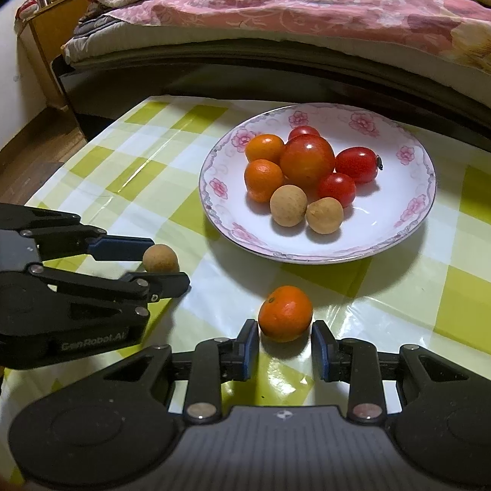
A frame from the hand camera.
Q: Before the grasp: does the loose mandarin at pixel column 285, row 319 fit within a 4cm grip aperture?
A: Yes.
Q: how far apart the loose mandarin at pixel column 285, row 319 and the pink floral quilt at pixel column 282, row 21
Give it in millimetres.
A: 254
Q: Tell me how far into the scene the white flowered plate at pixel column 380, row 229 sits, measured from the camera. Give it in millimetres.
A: 186
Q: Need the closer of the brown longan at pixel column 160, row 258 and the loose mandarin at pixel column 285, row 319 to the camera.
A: loose mandarin
